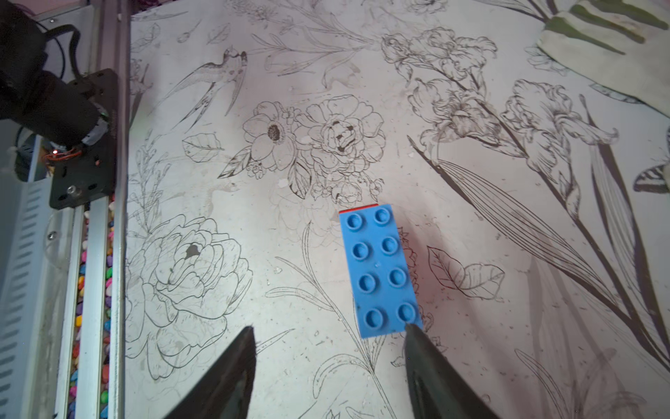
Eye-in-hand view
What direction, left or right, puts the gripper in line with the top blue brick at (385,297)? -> right
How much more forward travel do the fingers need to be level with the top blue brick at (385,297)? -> 2.7cm
